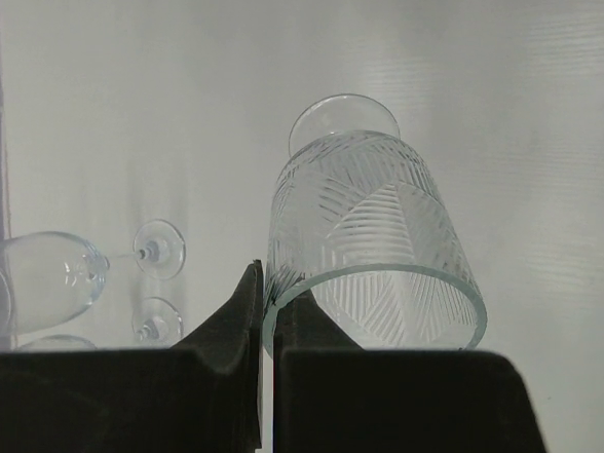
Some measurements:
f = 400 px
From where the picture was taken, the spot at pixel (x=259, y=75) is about 40.0 centimeters away.
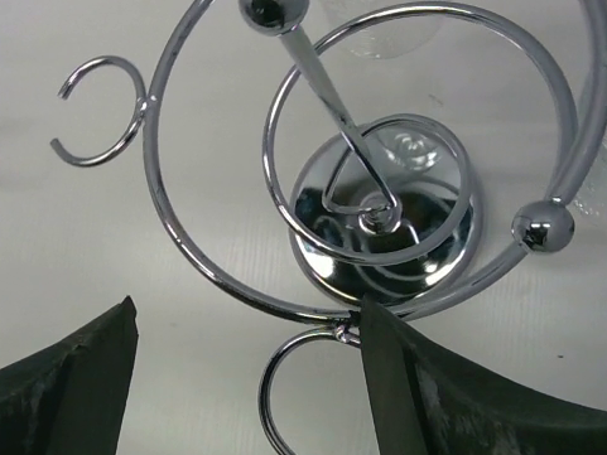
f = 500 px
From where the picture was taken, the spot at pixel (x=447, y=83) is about 39.0 centimeters away.
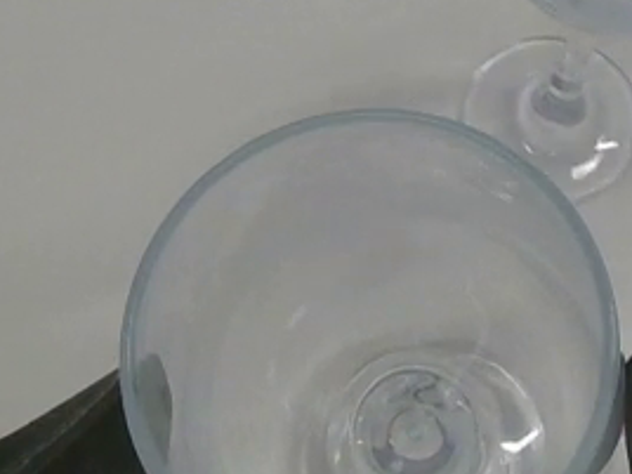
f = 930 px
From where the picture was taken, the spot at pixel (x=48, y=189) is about 35.8 centimeters away.
